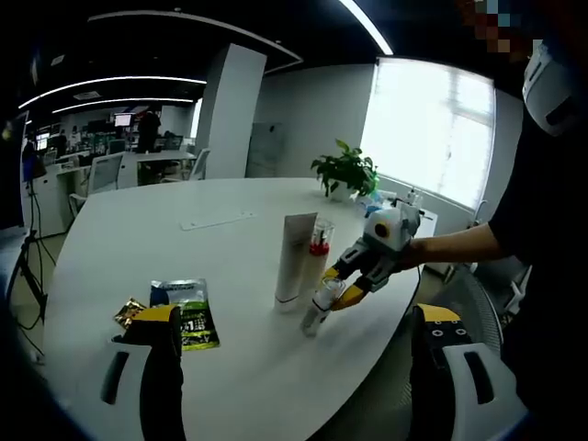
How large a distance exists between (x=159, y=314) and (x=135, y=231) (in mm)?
543

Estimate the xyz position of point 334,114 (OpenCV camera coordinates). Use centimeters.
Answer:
(57.6, -164.2, 266.2)

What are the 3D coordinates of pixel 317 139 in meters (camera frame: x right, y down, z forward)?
(0.318, -1.313, 2.950)

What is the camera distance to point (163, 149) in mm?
2837

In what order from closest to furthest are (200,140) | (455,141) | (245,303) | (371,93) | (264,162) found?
(245,303)
(455,141)
(371,93)
(200,140)
(264,162)

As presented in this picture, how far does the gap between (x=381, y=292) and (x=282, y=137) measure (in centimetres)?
352.9

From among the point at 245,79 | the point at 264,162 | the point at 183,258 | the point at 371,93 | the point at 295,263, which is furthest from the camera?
the point at 264,162

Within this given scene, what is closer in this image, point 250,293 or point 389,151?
point 250,293

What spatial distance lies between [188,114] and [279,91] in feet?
12.426

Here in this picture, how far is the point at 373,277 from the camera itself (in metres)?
0.268

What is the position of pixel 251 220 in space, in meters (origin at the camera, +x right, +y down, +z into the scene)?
(-0.163, -0.001, 0.671)

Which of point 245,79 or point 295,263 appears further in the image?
point 245,79

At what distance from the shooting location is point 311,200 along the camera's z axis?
41.14 inches

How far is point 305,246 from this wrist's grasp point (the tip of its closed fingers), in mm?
162

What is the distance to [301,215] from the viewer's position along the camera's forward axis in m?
0.264

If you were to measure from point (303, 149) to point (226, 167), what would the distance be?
1328 mm

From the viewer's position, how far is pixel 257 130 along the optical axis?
3673mm

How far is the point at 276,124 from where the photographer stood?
335.0cm

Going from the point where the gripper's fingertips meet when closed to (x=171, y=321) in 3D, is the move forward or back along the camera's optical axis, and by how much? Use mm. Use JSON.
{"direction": "back", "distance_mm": 48}

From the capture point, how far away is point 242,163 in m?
3.090

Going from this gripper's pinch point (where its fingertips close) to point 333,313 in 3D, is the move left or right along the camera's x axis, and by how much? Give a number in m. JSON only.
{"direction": "right", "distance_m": 0.070}

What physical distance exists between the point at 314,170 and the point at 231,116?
63.19 inches

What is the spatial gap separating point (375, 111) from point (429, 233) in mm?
2103

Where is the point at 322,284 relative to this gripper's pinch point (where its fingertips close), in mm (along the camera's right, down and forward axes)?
(36, 39, 135)

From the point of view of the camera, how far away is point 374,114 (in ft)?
7.471

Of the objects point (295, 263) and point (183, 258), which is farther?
point (183, 258)

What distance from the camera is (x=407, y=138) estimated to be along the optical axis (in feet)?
6.710
